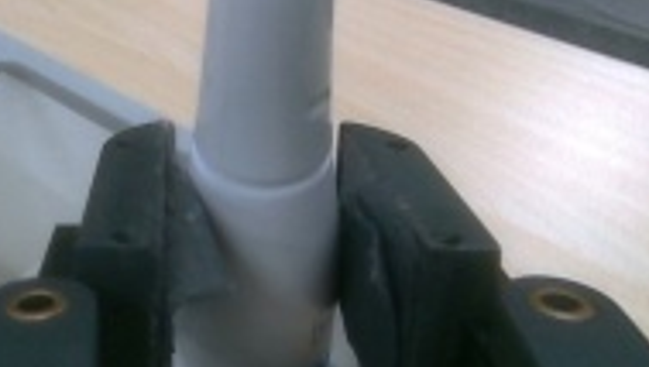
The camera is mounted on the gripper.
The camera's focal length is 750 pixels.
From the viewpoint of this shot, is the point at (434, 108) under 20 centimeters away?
no
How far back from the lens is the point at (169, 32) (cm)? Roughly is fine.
About 35 centimeters from the camera.
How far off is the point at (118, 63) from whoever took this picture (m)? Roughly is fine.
The camera is 0.33 meters from the point at (118, 63).
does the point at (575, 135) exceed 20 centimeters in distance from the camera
yes
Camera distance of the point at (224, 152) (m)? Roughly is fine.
I'd estimate 0.09 meters.
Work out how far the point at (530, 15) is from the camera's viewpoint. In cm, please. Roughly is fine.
Depth: 149 centimeters.
